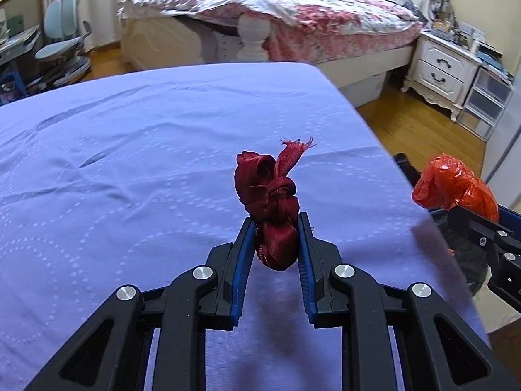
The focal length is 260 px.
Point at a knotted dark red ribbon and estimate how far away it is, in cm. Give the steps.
Pixel: (265, 190)
Edge pixels: (239, 197), (299, 204)
Apparent size = √((299 - 239)² + (204 - 197)²) = 60 px
True size ≈ 2.7 cm
Depth = focal length × true size / apparent size = 260 × 2.7 / 60 = 11.7 cm
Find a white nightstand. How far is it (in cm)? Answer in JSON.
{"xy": [442, 70], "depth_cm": 151.5}
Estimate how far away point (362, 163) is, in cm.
24.6
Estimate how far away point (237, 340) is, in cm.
12.3
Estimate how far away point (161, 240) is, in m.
0.168
